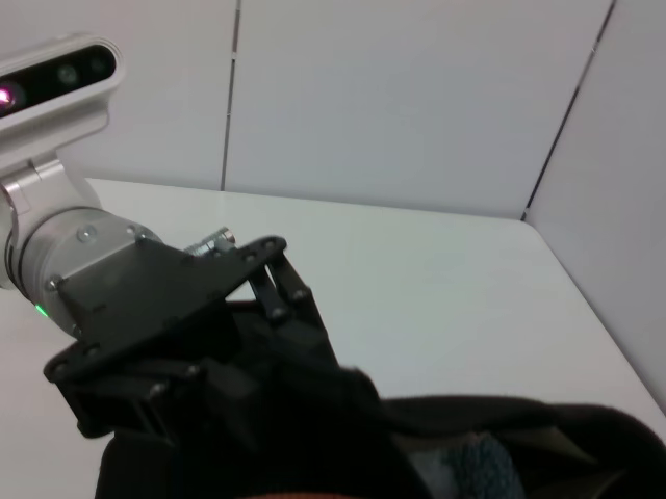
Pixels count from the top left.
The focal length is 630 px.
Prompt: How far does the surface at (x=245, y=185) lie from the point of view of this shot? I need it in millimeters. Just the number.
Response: 751

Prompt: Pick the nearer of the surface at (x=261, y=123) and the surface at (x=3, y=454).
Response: surface at (x=3, y=454)

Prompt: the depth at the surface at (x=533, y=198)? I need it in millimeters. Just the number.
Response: 812

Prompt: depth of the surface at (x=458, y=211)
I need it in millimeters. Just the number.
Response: 813

